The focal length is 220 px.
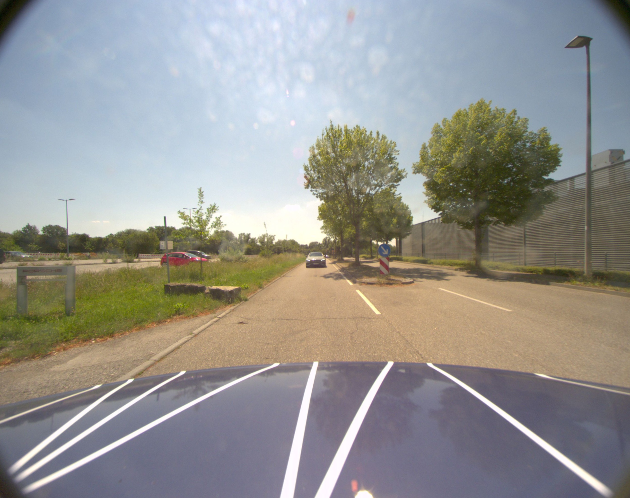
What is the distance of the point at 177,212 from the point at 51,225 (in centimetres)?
9991

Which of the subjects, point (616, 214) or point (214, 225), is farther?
point (616, 214)

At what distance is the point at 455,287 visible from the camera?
8.55 meters

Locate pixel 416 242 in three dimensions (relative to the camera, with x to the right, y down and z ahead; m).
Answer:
(21.72, -1.89, 47.95)

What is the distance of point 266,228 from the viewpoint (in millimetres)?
26996

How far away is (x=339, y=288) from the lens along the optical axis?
9099 mm

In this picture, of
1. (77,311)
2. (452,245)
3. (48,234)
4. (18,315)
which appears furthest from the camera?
(48,234)

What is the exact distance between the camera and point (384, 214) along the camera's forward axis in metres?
28.3

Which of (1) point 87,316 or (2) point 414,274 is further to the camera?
(2) point 414,274

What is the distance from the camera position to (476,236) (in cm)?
1286

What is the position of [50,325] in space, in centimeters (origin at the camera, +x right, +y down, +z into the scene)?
(-542, 151, 451)

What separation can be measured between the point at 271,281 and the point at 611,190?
24.3 m

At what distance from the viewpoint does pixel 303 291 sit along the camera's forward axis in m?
9.04

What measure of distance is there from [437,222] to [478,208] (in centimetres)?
2901

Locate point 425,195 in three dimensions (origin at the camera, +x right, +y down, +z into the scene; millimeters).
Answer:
(7549, -3842, 15263)

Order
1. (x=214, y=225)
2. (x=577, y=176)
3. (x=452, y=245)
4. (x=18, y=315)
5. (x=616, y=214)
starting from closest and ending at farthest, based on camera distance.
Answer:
(x=18, y=315) < (x=214, y=225) < (x=616, y=214) < (x=577, y=176) < (x=452, y=245)

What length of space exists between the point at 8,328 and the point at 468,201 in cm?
1795

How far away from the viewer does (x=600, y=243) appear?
640 inches

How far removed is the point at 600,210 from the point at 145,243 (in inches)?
3156

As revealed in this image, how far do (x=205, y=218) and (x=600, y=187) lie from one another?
2731cm

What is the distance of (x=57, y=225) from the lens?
73675 millimetres

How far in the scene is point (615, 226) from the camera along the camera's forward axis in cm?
1542

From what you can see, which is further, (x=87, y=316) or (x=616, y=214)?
(x=616, y=214)
